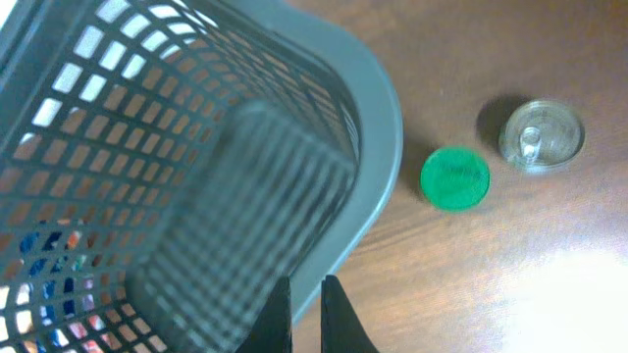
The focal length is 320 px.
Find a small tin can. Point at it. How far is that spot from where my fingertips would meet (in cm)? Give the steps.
Where the fingertips would meet: pixel (310, 292), depth: about 9.5 cm
Small tin can: pixel (542, 137), depth: about 34.4 cm
Forward = object depth - fingertip depth = 34.4 - 9.5 = 24.9 cm
Right of the fingertips: about 25.2 cm
Down from the fingertips: about -7.6 cm
Distance = sqrt(forward^2 + right^2 + down^2) = sqrt(24.9^2 + 25.2^2 + (-7.6)^2) = 36.2 cm
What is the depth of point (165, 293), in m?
0.466
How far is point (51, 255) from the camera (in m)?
0.360
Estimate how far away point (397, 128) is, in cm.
14.7
